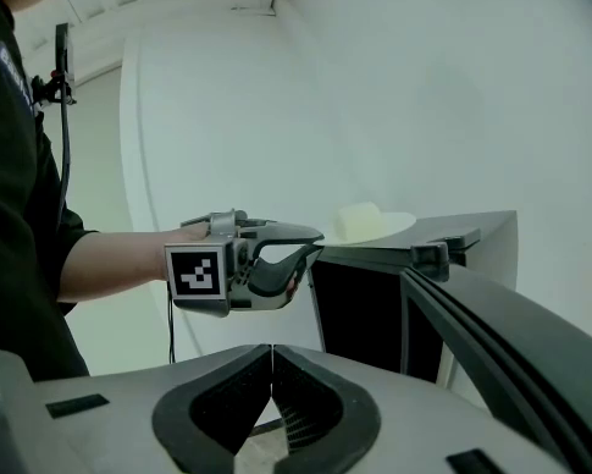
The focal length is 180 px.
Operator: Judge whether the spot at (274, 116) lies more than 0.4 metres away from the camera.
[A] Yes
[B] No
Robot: A
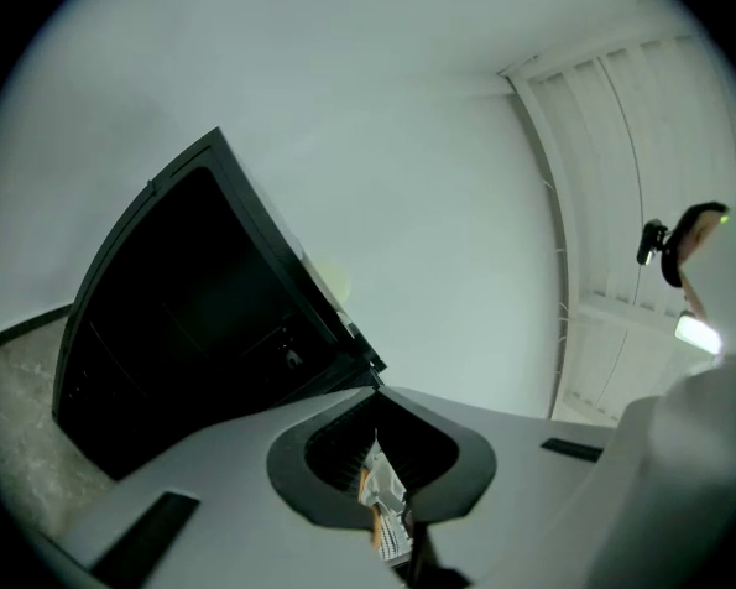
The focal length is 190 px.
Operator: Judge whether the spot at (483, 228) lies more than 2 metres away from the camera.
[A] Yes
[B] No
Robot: B
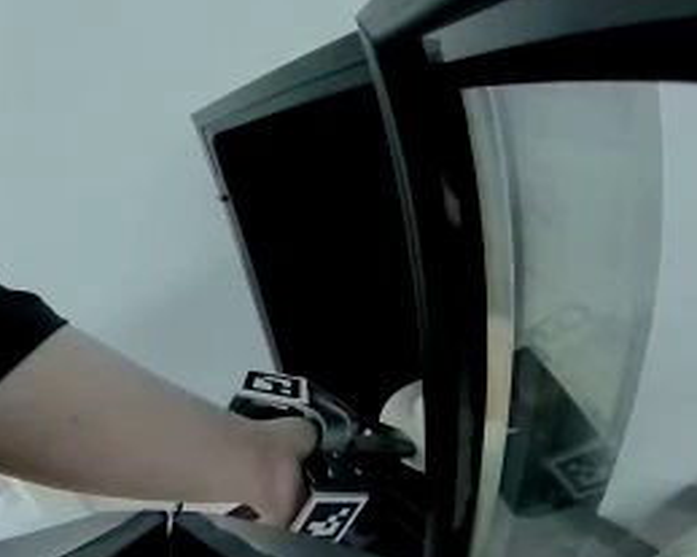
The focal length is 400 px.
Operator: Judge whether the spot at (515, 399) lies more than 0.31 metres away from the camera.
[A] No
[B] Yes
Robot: A
